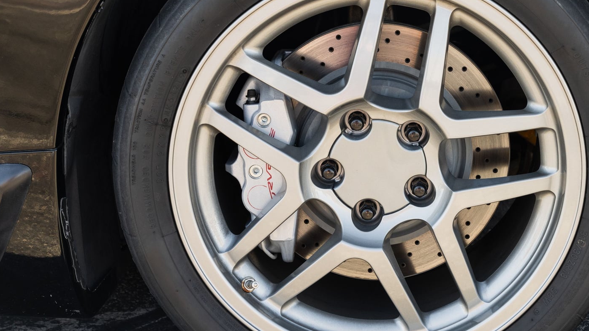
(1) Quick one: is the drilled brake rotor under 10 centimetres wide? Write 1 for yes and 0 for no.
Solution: 0
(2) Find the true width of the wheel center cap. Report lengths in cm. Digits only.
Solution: 12
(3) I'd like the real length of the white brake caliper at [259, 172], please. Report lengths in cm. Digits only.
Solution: 25
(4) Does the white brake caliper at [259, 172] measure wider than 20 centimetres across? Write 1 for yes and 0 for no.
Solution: 0
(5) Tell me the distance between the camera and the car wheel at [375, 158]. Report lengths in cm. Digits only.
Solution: 124
